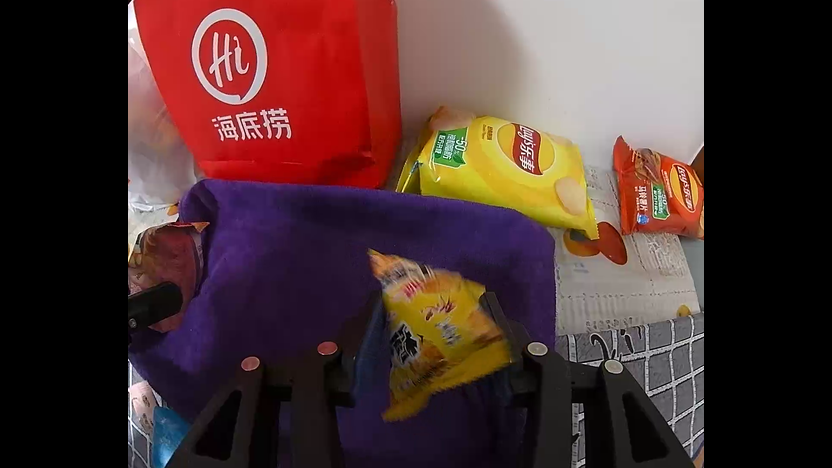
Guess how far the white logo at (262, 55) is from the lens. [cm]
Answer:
Somewhere near 12.3 cm.
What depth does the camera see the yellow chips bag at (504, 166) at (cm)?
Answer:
Estimated at 21.1 cm.
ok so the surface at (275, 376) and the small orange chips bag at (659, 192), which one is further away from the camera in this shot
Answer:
The small orange chips bag at (659, 192).
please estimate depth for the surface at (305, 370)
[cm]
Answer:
Around 6.7 cm.
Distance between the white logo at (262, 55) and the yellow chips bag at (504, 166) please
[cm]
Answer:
I'd say 20.9 cm.
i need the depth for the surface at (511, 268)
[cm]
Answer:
Around 17.7 cm.
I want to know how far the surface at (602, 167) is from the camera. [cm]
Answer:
Estimated at 28.6 cm.
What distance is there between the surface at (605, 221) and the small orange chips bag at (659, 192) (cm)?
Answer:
Estimated: 8.5 cm.
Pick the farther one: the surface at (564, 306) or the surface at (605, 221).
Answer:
It would be the surface at (605, 221).
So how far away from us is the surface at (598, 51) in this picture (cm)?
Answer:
Estimated at 17.0 cm.
